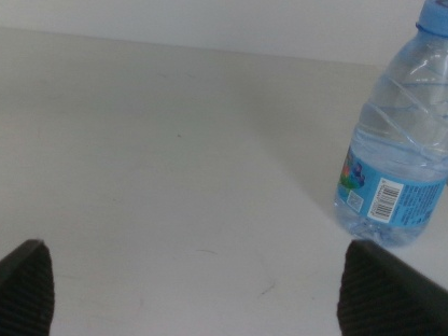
Q1. For alignment with the blue-capped bottle, is a left correction of the hand required? (Y/N)
A1. N

Q2. Determine the axial distance between the fingertips and the blue-capped bottle. Use a full sentence.
A2. Along where the gripper points, the separation between its tips and the blue-capped bottle is 7.2 inches.

